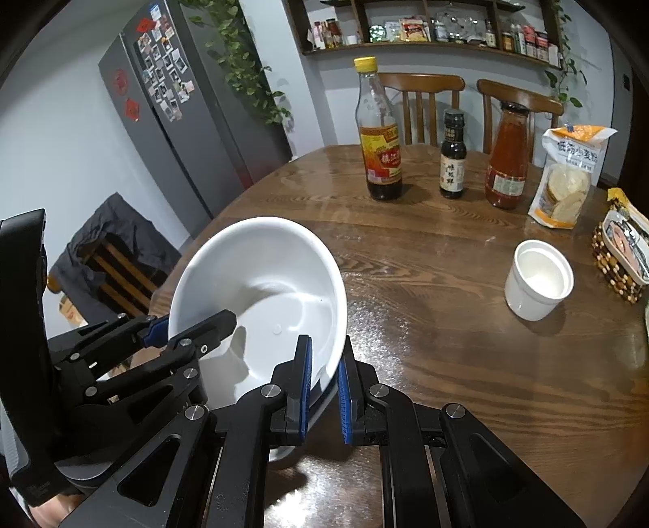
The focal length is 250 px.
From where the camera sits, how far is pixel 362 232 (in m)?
0.377

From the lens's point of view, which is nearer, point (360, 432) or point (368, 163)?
point (360, 432)

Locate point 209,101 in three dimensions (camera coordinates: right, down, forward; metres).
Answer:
(-0.508, -0.791, 0.833)

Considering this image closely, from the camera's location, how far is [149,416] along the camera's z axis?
0.069 meters

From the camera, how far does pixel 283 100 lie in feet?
3.695

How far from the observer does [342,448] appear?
0.200 m

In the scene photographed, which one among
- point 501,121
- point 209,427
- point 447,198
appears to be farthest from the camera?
point 447,198

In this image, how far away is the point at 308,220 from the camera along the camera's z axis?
427 millimetres

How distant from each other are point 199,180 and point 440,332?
4.743 ft

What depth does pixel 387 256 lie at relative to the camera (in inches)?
13.21

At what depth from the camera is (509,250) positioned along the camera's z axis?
0.952ft

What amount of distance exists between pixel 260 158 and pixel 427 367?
4.414 feet

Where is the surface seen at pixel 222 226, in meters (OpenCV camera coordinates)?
(-0.211, -0.108, 0.490)

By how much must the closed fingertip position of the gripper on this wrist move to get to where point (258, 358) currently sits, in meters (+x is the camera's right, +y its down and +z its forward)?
(-0.045, 0.019, 0.033)

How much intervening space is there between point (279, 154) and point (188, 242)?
1.048m

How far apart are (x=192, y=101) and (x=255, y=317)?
1187 millimetres

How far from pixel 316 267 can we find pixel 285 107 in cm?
141.1

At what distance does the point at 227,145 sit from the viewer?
1.017m

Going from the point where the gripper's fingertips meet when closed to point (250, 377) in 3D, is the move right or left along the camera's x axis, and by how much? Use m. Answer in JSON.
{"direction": "left", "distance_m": 0.051}

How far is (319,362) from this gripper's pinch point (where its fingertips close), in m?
0.020

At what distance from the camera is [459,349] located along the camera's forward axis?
232mm

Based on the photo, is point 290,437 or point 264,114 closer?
point 290,437

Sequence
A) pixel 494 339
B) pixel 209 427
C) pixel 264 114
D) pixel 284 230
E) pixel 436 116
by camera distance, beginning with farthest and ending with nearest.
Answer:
pixel 264 114 > pixel 436 116 > pixel 494 339 > pixel 284 230 > pixel 209 427

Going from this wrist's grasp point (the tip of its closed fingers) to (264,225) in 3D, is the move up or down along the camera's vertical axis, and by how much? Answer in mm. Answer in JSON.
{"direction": "up", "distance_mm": 67}

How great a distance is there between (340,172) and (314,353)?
18.10 inches

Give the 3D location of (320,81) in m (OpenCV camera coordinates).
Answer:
(-0.011, -1.107, 1.088)

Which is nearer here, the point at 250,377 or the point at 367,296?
the point at 250,377
